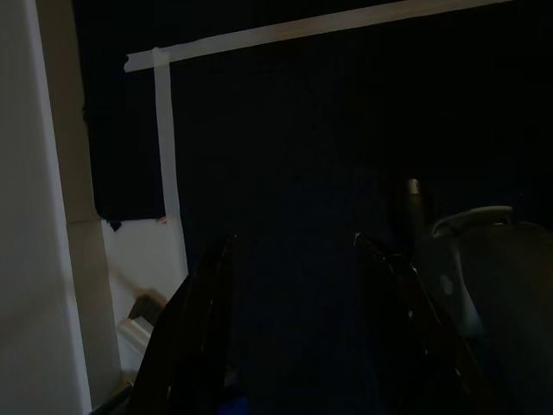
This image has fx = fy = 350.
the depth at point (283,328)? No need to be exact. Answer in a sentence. In this image, the depth of point (283,328) is roughly 674 millimeters.
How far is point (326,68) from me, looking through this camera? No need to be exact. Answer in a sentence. Relative to the camera, point (326,68) sits at a depth of 619 millimeters.
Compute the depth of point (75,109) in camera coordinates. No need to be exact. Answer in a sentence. In camera coordinates, point (75,109) has a depth of 698 millimeters.
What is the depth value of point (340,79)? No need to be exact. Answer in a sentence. Looking through the camera, point (340,79) is about 616 millimeters away.
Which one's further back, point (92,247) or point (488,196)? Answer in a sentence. Ranking point (92,247) and point (488,196) by depth, the farther comes out as point (92,247).
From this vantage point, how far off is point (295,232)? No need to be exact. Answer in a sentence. The camera's distance to point (295,232) comes out to 651 millimeters.
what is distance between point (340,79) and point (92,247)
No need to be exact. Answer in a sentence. As the crow flies, point (340,79) to point (92,247) is 588 millimeters.
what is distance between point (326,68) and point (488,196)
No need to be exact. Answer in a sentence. The distance separating point (326,68) and point (488,196) is roughly 354 millimeters.
